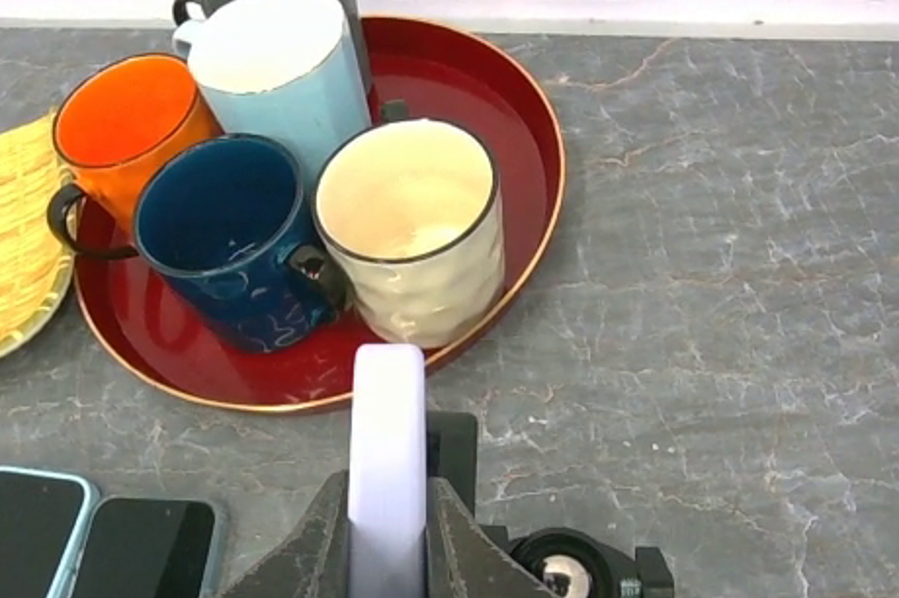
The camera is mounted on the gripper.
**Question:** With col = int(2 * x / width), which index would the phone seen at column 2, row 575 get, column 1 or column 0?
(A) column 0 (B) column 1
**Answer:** (A) column 0

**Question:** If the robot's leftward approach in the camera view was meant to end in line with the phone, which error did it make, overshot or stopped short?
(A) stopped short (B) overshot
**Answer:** (A) stopped short

